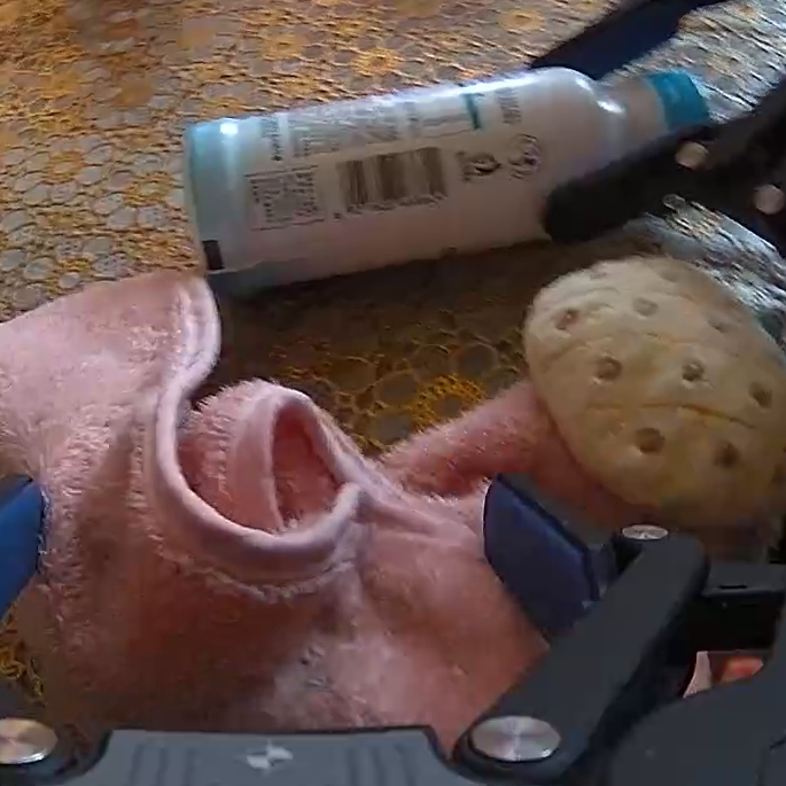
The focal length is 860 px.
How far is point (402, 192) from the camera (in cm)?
23.4
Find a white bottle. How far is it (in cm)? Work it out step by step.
Pixel: (389, 184)
Endpoints: (435, 87), (461, 253)
Span in pixels = √((461 − 435)² + (253 − 87)²) = 168 px
Physical span ≈ 4.8 cm
Depth = focal length × physical span ÷ span in pixels = 860 × 4.8 ÷ 168 = 24.6 cm
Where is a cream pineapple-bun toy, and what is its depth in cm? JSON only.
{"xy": [675, 389], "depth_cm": 16.3}
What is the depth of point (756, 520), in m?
0.15
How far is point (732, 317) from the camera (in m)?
0.17
